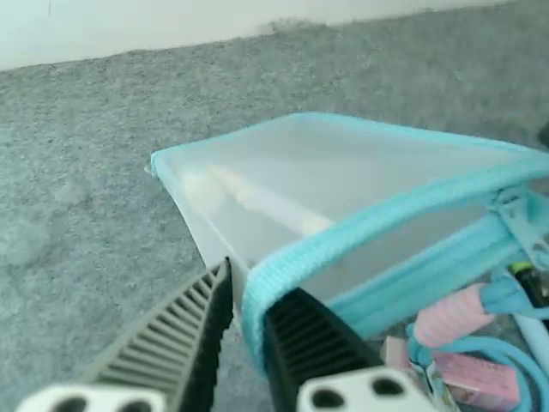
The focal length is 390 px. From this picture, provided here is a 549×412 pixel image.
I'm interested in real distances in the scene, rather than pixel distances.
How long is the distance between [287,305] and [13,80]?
0.432 meters

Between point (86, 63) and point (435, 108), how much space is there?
1.142 ft

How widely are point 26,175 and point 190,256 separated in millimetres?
162

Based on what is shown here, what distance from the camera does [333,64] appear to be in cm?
37.5

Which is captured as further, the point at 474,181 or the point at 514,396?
the point at 514,396

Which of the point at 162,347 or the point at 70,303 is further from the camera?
the point at 70,303

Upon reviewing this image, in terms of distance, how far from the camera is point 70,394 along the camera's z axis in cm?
7.2

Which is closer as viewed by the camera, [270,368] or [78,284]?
[270,368]

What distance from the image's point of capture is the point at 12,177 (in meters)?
0.303

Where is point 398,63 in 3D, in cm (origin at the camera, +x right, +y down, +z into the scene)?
(11.9, -13.6, 36.9)

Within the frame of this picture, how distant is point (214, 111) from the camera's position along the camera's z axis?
34.1cm

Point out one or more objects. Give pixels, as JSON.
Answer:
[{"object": "floppy pouch", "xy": [343, 180]}]

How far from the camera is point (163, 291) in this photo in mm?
231

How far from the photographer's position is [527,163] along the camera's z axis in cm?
12.0

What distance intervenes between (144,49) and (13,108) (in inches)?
5.50

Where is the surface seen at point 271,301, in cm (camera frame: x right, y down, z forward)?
(0.0, 2.3, 9.6)

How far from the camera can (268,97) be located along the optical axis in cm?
34.9

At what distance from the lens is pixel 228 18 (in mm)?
399
